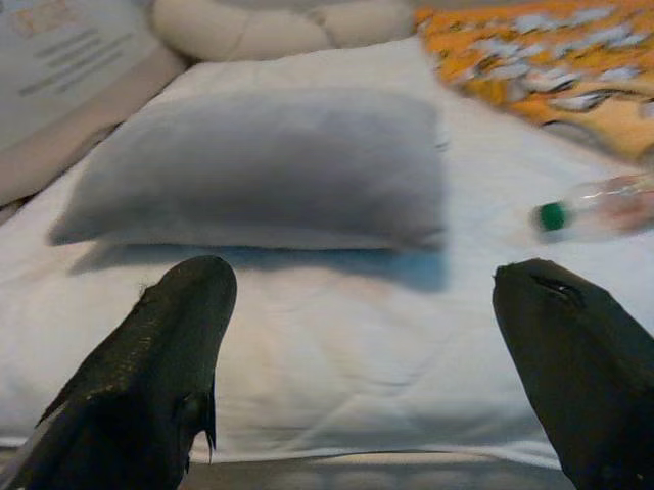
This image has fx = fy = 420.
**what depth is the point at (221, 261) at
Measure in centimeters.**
about 9.6 cm

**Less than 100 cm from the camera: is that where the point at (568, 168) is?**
yes

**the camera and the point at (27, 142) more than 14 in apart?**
yes

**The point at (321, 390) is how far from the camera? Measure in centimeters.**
about 35.0 cm

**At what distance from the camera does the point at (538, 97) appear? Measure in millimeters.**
about 635 mm

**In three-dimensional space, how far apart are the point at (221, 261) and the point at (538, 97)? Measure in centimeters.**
about 68.0 cm

